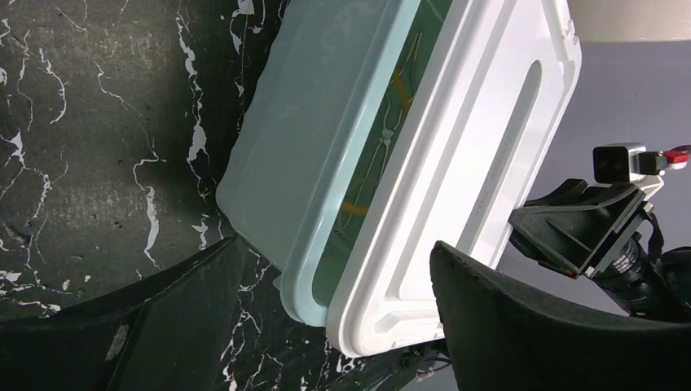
How far into the scene is the spot at (612,91), counting from the camera?
66.1 cm.
How much is the distance from the spot at (337,372) to the spot at (315,215)?
40.2 cm.
If I'm looking through this camera, how far away is the spot at (601,282)?
35.8 cm.
Give me the range from the camera to the spot at (337,372).
49.3 cm.
Seen from the camera, which is farther off, the spot at (342,143) or the spot at (616,369)?
The spot at (342,143).
In this picture, how far from the camera is the spot at (315,215)?
16.9 cm.
Tell me how far into the scene the spot at (522,101) sits, measured from the camera.
27.6 cm.
What's the length of the vector from the spot at (522,101) to the spot at (616,369)?
26.7 cm.
